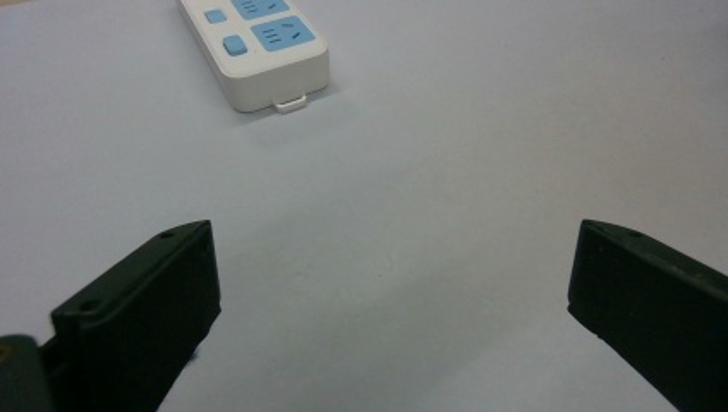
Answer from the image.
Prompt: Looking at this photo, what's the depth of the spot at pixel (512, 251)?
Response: ~0.19 m

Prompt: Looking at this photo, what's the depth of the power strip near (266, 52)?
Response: ~0.24 m

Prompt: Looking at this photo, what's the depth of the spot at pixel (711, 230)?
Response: ~0.21 m

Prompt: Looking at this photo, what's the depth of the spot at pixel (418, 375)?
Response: ~0.16 m

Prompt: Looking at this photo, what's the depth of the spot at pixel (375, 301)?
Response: ~0.17 m

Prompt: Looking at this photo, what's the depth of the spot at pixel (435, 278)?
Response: ~0.18 m

